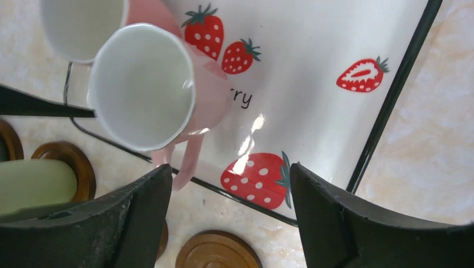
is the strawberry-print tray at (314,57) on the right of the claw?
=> Yes
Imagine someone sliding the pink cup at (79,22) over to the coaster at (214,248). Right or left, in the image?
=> right
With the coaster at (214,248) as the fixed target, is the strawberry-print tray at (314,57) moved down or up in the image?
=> down
